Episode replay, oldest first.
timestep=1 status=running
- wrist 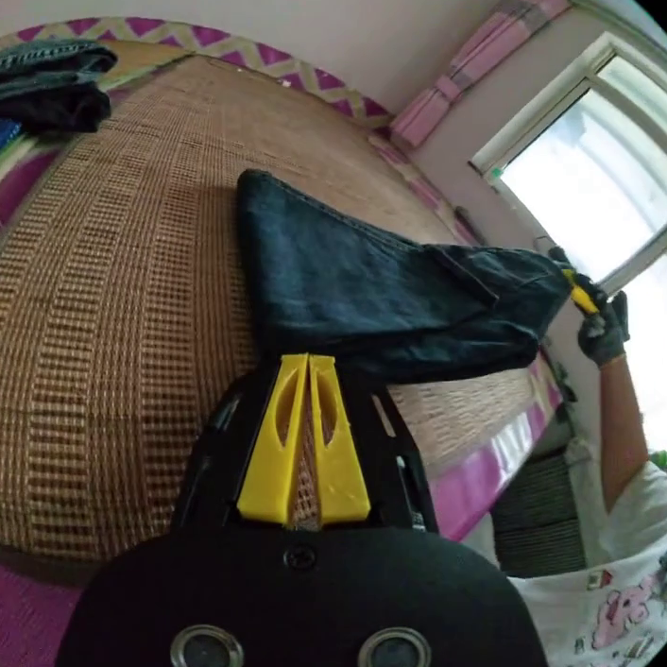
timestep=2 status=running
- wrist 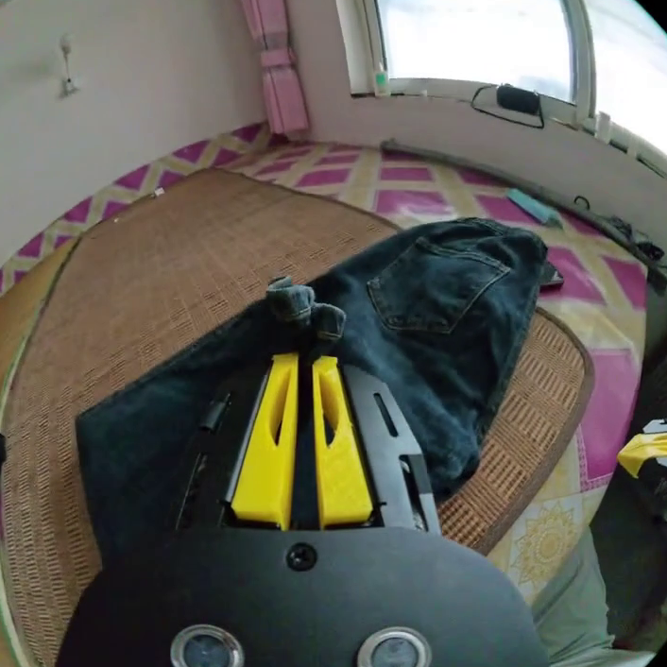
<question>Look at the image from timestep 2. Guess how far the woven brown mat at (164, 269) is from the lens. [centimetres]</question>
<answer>42.2 cm</answer>
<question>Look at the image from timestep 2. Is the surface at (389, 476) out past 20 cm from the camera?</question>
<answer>Nope</answer>
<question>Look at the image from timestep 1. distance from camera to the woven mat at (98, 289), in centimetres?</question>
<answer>12.4 cm</answer>
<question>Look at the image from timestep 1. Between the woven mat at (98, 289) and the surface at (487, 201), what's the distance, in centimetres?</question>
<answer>155.1 cm</answer>
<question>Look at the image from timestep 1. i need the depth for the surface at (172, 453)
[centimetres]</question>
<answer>11.0 cm</answer>
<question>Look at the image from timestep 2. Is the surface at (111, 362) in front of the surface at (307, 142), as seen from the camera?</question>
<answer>Yep</answer>
